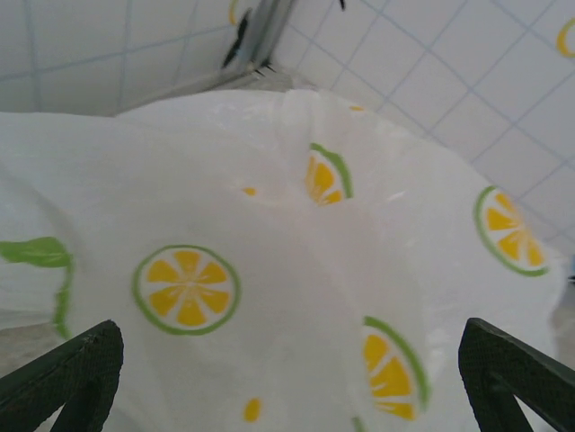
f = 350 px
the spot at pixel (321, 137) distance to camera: 285 mm
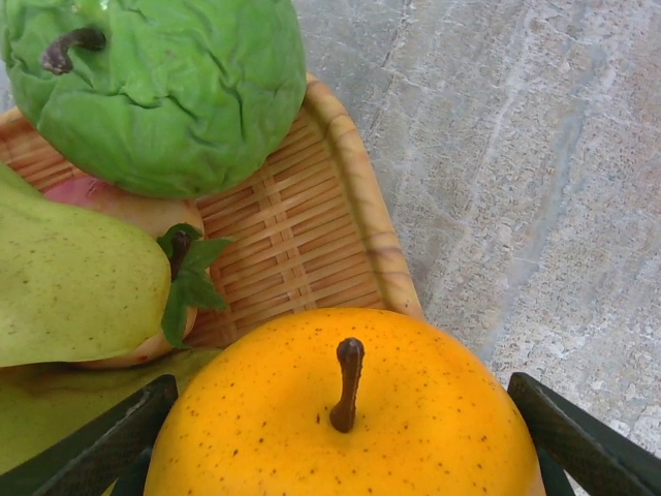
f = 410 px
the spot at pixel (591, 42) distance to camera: 146 mm
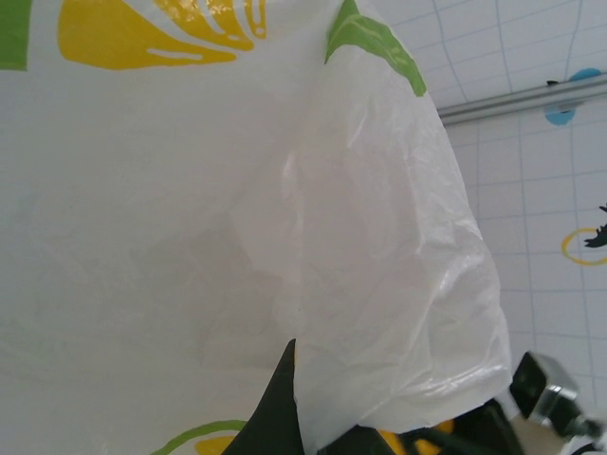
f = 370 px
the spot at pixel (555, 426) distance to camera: 261 mm
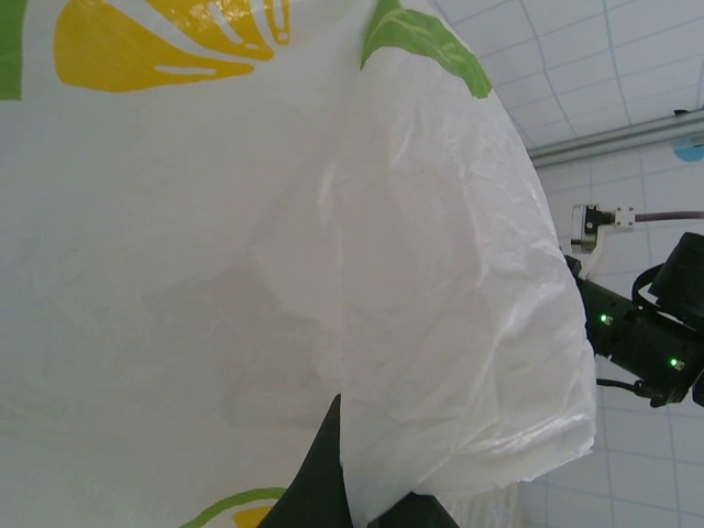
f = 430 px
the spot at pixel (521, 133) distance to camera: 749 mm
